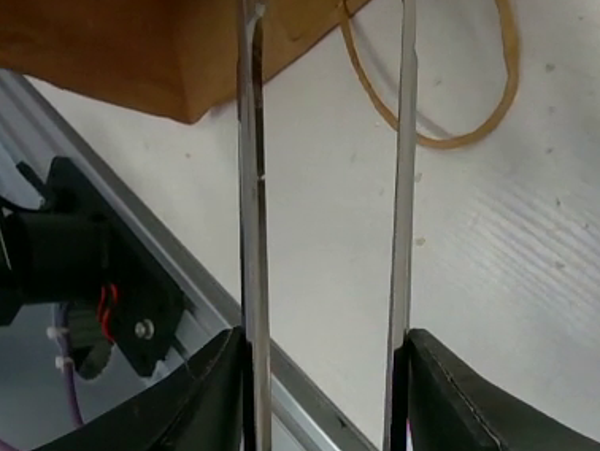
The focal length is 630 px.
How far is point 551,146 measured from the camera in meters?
0.24

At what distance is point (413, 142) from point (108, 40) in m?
0.17

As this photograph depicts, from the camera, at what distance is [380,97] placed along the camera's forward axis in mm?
294

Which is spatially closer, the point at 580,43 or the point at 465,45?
the point at 580,43

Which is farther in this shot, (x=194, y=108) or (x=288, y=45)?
(x=194, y=108)

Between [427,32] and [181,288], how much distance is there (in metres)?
0.22

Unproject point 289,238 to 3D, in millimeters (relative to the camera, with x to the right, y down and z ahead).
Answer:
(-5, 7, 337)

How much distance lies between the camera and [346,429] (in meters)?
0.31

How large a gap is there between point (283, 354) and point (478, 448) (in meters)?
0.27

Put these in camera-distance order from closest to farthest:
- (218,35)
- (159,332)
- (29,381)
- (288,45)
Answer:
(288,45)
(218,35)
(159,332)
(29,381)

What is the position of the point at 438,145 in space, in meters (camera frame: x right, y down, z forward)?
(0.061, -0.035, 0.270)

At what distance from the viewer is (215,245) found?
385 mm

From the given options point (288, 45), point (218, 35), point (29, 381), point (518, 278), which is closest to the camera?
point (518, 278)

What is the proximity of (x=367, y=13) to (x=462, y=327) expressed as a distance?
0.506 ft

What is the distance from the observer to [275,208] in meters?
0.34

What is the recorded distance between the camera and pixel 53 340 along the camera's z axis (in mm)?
522

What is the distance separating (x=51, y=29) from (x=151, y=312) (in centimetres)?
18.3

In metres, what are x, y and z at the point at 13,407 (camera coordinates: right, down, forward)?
(-0.268, 0.171, 0.590)

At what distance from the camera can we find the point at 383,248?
29.2 cm

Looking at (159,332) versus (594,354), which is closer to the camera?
(594,354)

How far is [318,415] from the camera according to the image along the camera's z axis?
0.32 m

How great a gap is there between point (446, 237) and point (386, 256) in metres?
0.03

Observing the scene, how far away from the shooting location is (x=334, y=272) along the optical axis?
12.36 inches
